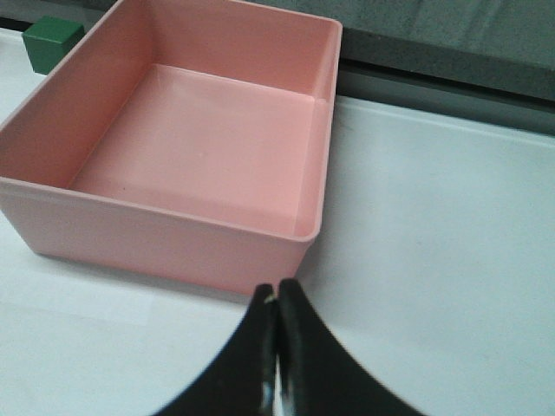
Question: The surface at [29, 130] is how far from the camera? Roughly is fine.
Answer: Close to 336mm.

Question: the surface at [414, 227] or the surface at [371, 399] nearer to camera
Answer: Pretty sure it's the surface at [371, 399].

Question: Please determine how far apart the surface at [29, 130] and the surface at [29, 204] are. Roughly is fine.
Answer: Roughly 74mm.

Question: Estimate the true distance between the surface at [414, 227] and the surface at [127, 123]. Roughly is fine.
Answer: About 328mm apart.

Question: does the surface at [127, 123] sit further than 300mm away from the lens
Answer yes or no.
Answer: Yes.

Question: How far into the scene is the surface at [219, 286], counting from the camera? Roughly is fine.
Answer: It's 352mm away.

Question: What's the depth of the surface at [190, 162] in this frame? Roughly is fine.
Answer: That's 449mm.

